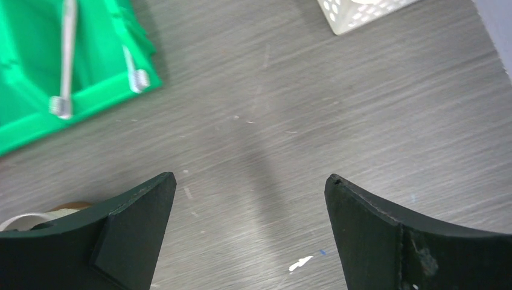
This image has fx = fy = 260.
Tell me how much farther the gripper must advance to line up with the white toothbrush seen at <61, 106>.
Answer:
0.123 metres.
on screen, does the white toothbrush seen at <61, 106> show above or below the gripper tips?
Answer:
Above.
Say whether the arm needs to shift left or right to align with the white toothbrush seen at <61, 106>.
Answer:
Left.
